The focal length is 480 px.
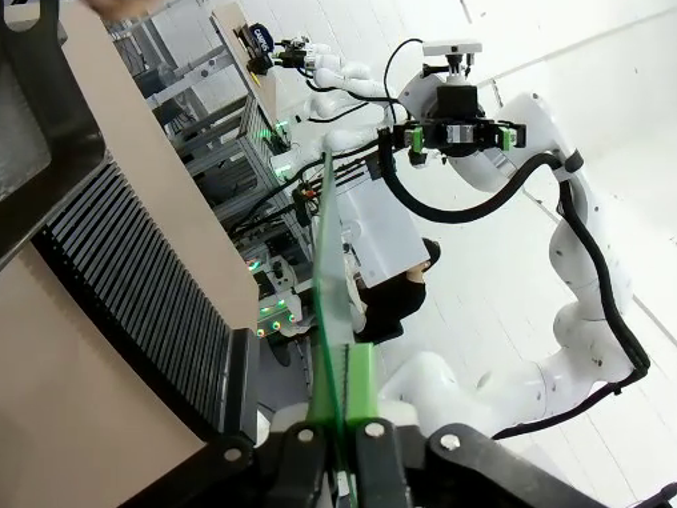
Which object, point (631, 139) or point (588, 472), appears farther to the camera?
point (631, 139)

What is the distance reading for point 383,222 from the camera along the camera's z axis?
257.5cm

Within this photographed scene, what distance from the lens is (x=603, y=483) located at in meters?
2.428

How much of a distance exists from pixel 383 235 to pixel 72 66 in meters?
2.152

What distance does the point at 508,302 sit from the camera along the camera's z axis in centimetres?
396.3

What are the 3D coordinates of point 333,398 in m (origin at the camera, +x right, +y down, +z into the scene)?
(-0.001, 0.037, 0.120)

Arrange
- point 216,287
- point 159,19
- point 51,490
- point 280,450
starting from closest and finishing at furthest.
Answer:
1. point 280,450
2. point 51,490
3. point 216,287
4. point 159,19

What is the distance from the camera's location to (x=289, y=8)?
11.719 feet

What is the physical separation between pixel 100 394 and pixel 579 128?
203.01 inches

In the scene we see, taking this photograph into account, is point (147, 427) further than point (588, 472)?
No

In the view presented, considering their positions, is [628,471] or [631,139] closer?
[628,471]

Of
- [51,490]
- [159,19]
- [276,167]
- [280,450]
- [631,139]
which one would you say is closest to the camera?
[280,450]

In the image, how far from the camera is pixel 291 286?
2.741 m

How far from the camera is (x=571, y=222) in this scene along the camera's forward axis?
0.718 metres

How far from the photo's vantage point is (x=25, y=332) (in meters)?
0.300

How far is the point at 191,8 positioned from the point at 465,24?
233.7 cm

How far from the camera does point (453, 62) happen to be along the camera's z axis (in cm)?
56.8

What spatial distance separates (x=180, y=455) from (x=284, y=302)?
2357mm

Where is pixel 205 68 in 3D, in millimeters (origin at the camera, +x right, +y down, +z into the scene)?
(-592, -825, 1990)

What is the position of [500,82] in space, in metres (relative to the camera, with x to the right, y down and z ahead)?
(1.515, -1.596, 4.135)

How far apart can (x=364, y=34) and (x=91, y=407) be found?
156.64 inches

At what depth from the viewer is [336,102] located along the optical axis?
2.970m

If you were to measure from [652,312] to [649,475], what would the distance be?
1303mm
